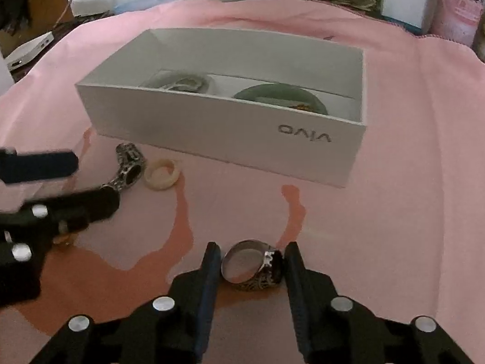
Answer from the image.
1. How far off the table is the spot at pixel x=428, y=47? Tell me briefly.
Its height is 1.7cm.
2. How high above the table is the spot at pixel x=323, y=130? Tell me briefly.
Its height is 3.7cm.
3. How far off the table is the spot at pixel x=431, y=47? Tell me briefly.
Its height is 1.9cm.
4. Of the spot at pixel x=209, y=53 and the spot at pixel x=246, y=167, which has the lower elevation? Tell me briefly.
It's the spot at pixel x=246, y=167.
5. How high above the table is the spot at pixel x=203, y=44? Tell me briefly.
It's 2.9cm up.
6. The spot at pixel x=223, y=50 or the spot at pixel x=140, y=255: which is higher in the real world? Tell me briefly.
The spot at pixel x=223, y=50 is higher.
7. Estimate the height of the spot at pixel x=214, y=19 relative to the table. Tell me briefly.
It's 2.3cm up.
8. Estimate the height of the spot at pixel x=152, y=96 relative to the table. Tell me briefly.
It's 4.2cm up.
